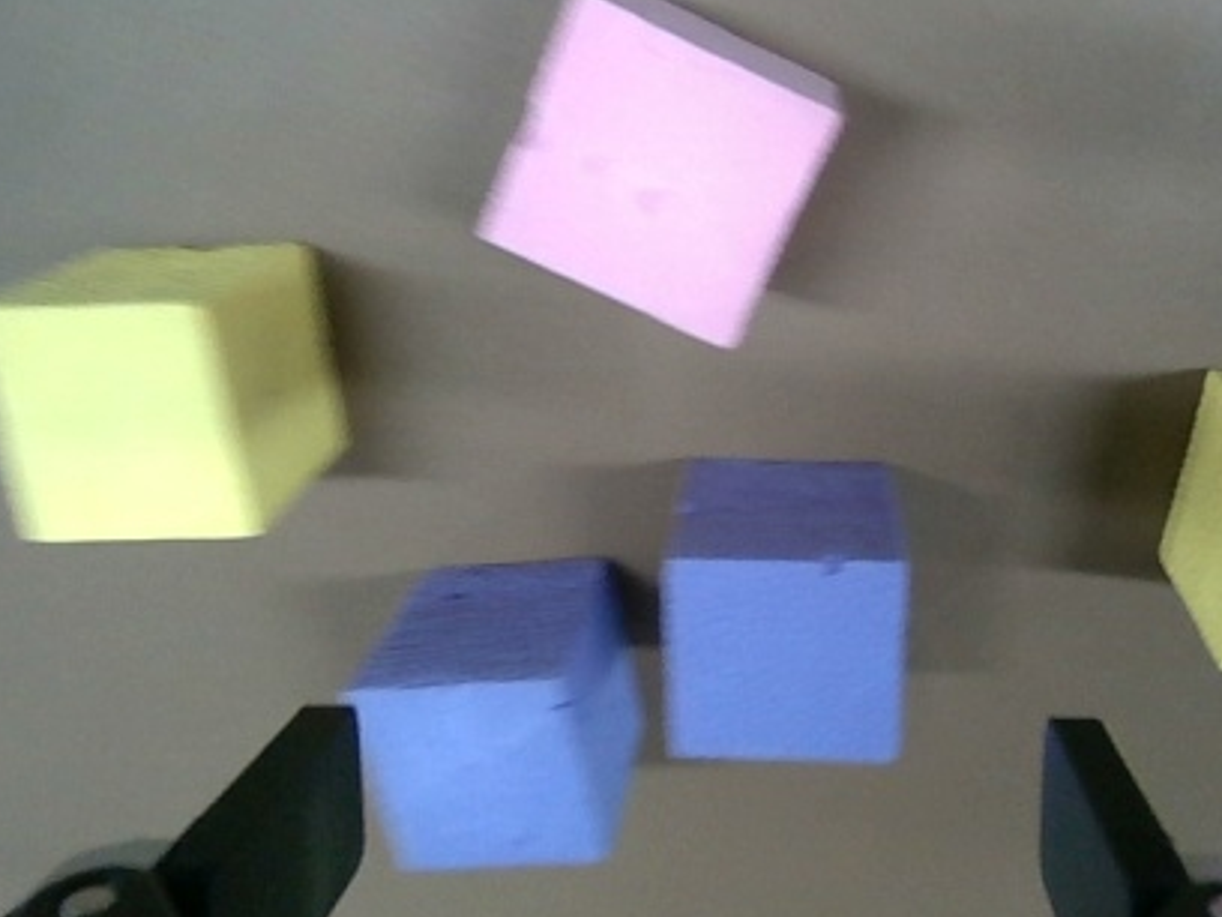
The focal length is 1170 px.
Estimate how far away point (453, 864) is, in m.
0.318
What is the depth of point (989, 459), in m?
0.337
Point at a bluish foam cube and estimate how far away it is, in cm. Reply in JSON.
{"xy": [498, 699], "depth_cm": 29.8}
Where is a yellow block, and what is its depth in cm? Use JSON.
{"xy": [157, 391], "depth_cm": 27.4}
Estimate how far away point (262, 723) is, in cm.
37.5
